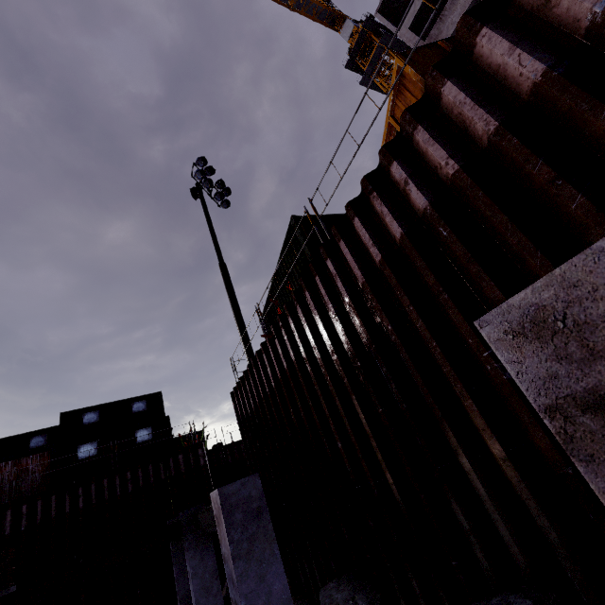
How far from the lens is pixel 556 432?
0.80m

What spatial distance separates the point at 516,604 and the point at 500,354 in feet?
12.7

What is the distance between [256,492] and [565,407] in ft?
14.7

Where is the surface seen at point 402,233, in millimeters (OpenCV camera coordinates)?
(1368, -953, 4148)

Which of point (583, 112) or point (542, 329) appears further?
point (583, 112)

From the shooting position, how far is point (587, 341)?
0.73 m

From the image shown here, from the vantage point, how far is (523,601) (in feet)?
9.84

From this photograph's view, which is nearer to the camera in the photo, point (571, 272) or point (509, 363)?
point (571, 272)

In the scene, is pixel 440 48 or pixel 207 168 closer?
pixel 440 48

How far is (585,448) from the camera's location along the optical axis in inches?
29.6

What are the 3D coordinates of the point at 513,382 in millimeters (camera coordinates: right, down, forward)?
(2189, 828, 3135)

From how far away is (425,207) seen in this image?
12.5ft

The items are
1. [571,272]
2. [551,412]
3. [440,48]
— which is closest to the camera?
[571,272]

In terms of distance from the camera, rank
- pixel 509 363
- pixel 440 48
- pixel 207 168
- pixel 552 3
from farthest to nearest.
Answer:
pixel 207 168 → pixel 440 48 → pixel 552 3 → pixel 509 363

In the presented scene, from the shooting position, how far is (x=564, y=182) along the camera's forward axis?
2635mm

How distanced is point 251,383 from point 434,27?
25346 mm

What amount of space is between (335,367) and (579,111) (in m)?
4.76

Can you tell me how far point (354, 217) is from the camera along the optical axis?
492 centimetres

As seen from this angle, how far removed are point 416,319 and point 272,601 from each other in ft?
13.0

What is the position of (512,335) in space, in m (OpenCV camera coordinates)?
(0.61, 0.09, 0.87)

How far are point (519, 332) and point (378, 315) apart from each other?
3902mm

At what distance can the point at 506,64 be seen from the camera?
117 inches

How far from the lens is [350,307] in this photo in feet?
17.1
